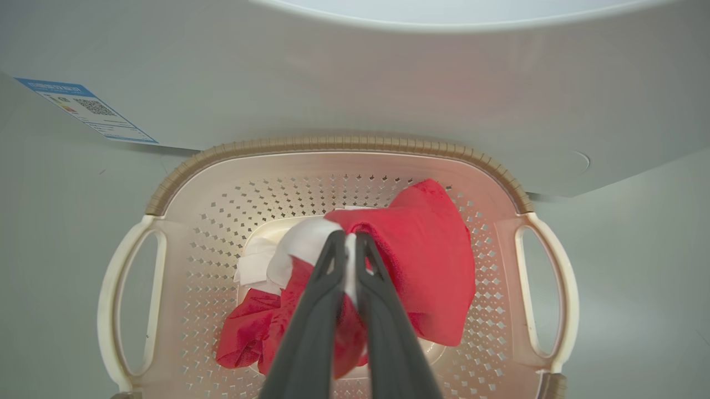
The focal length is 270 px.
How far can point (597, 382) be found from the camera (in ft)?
1.347

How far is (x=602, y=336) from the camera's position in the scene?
41.8 centimetres

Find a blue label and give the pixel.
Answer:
[89,111]

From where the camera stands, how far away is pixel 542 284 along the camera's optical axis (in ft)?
1.309

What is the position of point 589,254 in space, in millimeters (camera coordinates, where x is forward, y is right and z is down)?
(440, 391, 66)

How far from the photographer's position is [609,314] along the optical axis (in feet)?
1.409

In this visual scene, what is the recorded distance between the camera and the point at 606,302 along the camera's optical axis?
433 millimetres

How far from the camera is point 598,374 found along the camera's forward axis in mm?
412

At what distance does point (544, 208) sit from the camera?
437mm

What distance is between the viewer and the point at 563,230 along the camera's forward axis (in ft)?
1.427
